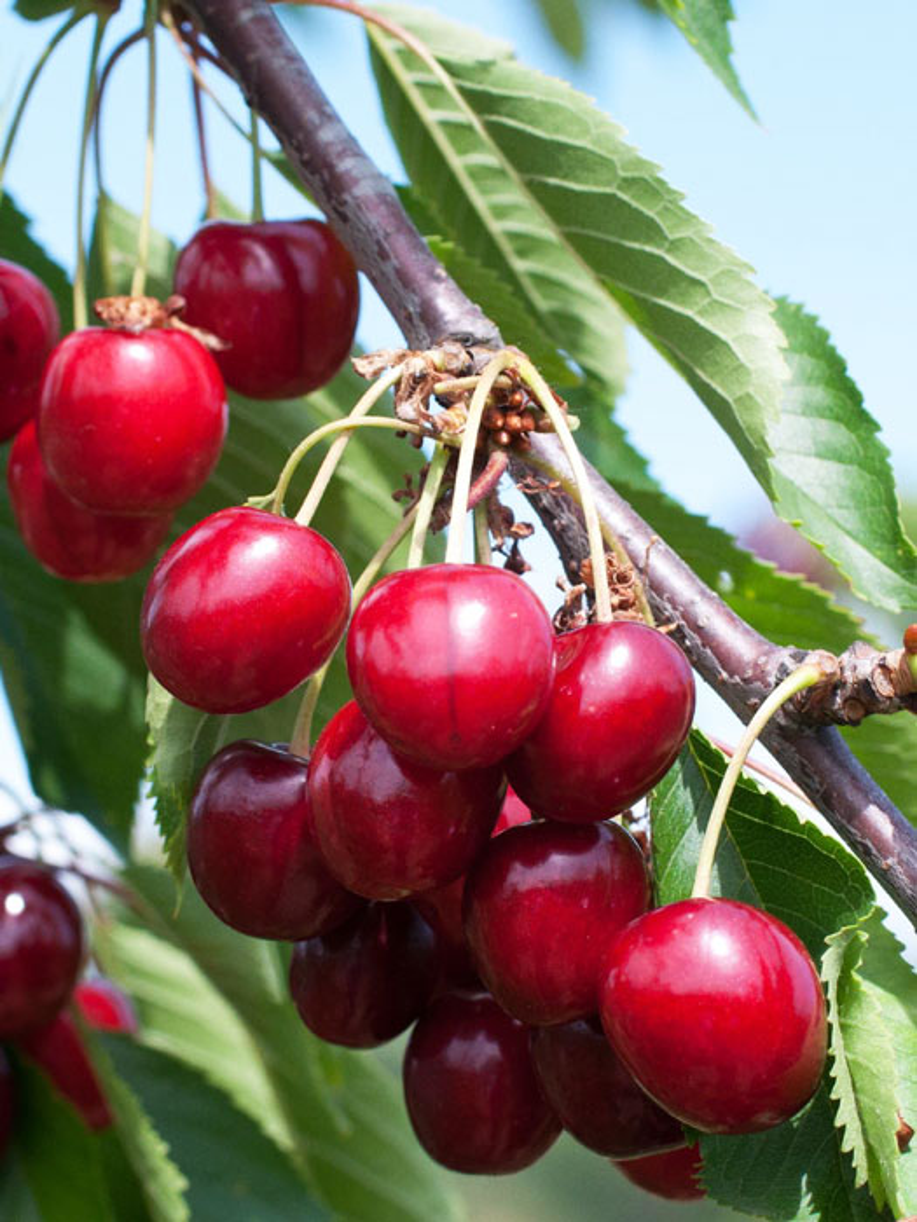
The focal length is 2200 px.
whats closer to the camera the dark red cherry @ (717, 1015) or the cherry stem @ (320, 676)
Of the dark red cherry @ (717, 1015) and the cherry stem @ (320, 676), the lower depth value goes to the dark red cherry.

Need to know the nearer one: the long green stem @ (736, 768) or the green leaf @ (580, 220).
Between the long green stem @ (736, 768) and the green leaf @ (580, 220), the one closer to the camera is the long green stem.

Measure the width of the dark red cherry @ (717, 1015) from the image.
The dark red cherry @ (717, 1015) has a width of 2.2 cm.

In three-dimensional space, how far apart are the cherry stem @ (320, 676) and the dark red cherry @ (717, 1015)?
The distance separating the cherry stem @ (320, 676) and the dark red cherry @ (717, 1015) is roughly 6.4 cm.

